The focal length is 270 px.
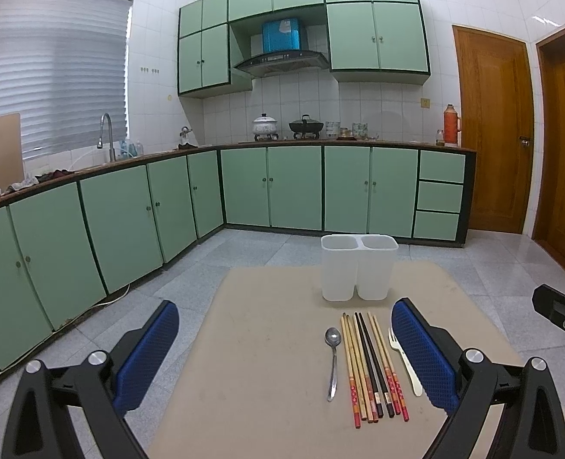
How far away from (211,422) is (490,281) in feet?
5.864

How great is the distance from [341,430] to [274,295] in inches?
13.20

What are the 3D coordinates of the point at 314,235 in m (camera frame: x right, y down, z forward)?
(0.270, 0.047, 2.217)

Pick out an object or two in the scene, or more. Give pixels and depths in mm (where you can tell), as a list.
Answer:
- beige table (267, 384): 337 mm
- white two-compartment holder (359, 267): 501 mm
- metal spoon (334, 356): 381 mm
- cream fork (404, 356)

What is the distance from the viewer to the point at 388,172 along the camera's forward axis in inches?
71.40

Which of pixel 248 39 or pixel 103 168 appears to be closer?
pixel 103 168

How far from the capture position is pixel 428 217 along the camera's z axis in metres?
1.809

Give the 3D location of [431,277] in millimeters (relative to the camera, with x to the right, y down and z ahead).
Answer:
(368, 120, 576)

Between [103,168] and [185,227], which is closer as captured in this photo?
[103,168]

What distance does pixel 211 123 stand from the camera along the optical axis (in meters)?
2.752

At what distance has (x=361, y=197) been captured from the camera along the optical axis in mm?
1957

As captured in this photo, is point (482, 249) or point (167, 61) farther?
point (167, 61)

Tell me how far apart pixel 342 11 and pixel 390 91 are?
85.3cm

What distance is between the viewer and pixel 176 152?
5.815ft

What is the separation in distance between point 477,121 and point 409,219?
4.041 feet

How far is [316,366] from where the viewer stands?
36.8 cm

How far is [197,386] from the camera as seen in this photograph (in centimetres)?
32.9

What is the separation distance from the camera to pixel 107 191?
123.7 centimetres
